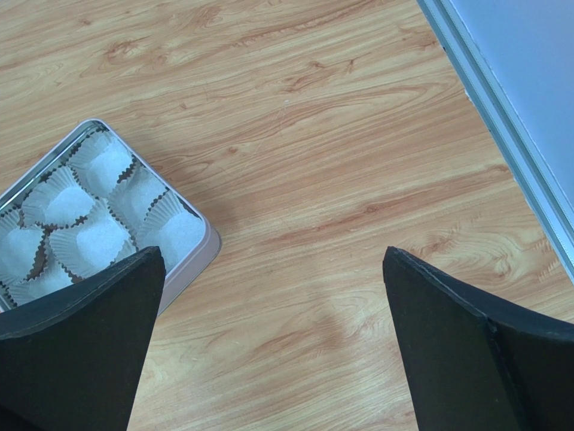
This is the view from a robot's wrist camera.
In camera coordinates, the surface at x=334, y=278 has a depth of 37.4 centimeters.
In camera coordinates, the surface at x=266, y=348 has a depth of 35.9 centimeters.
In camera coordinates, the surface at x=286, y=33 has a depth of 46.1 centimeters.
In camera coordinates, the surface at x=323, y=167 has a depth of 40.8 centimeters.
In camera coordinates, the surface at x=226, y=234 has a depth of 39.4 centimeters.
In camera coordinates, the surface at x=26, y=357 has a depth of 6.8 centimeters.
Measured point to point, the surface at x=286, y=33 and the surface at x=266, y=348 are 35.8 centimeters apart.
